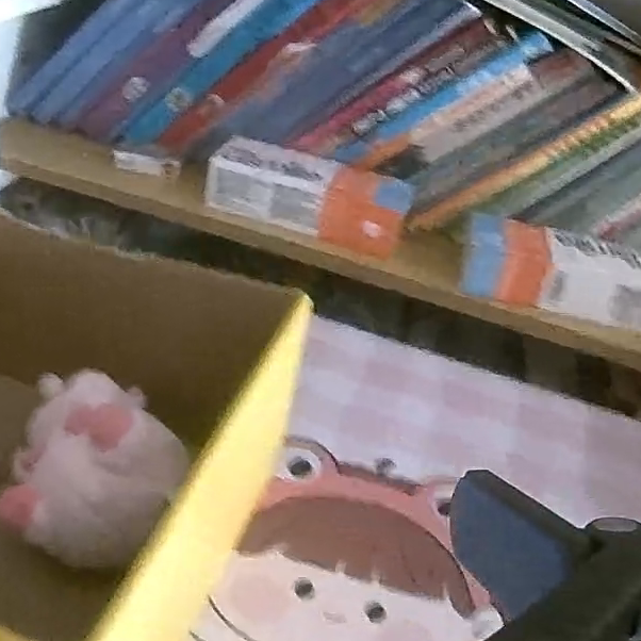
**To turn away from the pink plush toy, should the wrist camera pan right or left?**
right

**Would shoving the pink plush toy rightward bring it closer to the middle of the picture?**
yes

